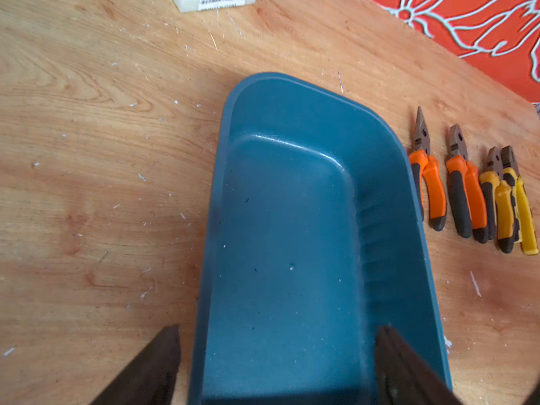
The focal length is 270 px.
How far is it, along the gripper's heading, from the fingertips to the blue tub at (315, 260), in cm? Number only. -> 11.6
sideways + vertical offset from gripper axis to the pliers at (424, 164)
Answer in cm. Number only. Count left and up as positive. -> (-18.4, -3.4)
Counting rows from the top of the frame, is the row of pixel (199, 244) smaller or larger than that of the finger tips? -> smaller
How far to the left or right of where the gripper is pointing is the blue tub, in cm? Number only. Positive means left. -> -3.7
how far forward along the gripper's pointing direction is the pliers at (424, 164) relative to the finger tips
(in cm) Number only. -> 23.9
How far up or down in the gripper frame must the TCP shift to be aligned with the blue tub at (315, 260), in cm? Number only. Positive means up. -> -6.7
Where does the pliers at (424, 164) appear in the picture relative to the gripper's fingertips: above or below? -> above
